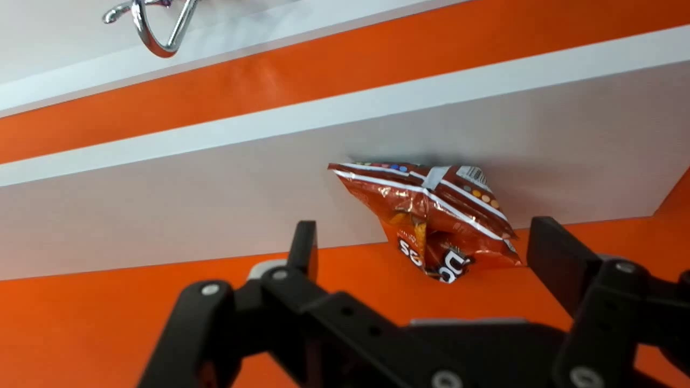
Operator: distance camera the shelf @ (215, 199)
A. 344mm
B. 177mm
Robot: A
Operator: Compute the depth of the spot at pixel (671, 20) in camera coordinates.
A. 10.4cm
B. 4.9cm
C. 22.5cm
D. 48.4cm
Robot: D
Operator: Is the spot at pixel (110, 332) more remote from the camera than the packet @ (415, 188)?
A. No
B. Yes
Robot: B
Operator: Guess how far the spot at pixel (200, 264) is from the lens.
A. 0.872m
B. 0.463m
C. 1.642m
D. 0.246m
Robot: B
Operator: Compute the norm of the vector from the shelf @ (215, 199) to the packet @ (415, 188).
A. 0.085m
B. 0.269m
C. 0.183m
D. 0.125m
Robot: C
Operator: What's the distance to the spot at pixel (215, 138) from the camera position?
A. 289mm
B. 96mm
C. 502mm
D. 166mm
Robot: A
